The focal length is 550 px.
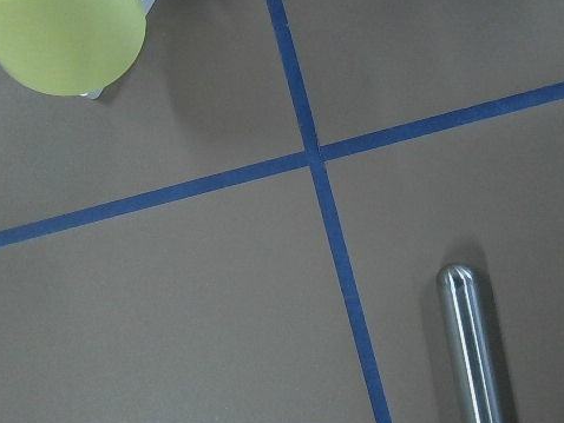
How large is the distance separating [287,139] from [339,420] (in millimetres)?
183

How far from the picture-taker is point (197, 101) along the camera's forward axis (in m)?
0.352

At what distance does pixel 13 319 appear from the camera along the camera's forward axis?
37.5 cm

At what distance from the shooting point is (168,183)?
0.357m

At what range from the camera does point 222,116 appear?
35.0 centimetres

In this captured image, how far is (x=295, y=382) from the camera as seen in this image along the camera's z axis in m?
0.356

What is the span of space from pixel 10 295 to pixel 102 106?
140mm

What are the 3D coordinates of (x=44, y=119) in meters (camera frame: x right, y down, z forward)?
(-0.154, -0.060, 0.364)

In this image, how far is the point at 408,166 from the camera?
1.111ft

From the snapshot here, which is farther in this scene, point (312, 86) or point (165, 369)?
point (165, 369)

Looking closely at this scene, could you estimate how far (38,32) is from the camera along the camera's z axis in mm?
223

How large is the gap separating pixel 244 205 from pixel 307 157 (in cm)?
5.0

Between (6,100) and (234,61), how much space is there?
15.2cm

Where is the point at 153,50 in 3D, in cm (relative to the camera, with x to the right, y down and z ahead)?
(-8.1, -10.3, 35.3)

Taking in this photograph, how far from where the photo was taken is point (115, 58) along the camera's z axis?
10.33 inches

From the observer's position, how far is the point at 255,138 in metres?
0.349

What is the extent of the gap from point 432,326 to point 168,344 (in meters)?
0.171

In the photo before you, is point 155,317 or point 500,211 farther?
point 155,317

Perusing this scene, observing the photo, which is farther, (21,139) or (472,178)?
(21,139)

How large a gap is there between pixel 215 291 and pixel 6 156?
6.44 inches

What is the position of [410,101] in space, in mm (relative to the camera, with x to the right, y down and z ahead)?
(79, -68, 336)
